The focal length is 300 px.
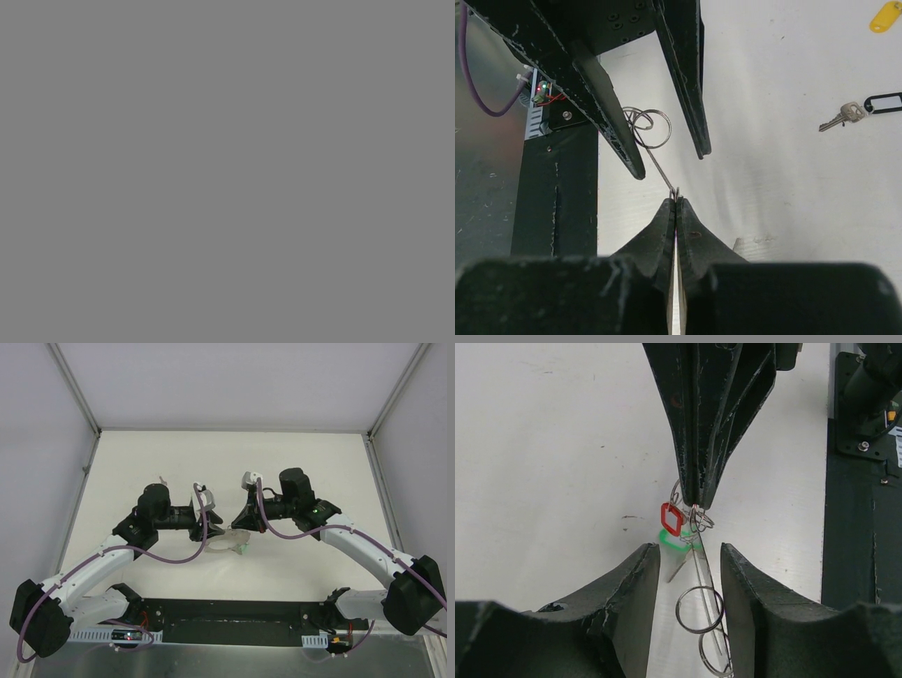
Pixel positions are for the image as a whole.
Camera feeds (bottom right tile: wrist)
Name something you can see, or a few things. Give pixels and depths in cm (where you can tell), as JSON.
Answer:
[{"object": "keyring", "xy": [719, 607]}, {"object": "black base plate", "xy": [874, 553], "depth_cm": 35.0}, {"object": "silver key blade", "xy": [677, 569], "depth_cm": 33.7}, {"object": "green tag", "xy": [671, 542]}, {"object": "red tag", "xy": [666, 518]}]

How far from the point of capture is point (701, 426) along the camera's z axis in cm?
12.7

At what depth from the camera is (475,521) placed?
1.167 ft

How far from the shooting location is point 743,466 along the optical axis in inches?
15.33

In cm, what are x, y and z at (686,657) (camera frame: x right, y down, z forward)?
(0.8, 14.8, 30.3)

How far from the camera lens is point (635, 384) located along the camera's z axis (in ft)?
1.41

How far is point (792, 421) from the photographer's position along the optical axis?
1.364 ft

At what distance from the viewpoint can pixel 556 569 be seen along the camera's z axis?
337mm

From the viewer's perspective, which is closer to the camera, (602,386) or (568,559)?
(568,559)

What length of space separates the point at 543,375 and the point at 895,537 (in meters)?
0.52

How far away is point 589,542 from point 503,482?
13.2cm

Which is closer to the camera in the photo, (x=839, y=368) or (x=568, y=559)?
(x=568, y=559)

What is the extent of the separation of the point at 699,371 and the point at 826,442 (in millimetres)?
353

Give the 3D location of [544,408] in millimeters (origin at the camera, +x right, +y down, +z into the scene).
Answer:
(-179, -137, 413)

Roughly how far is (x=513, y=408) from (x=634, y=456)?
17.9 cm

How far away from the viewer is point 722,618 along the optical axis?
0.32 meters

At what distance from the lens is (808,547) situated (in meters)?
0.35

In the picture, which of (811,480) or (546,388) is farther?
(546,388)
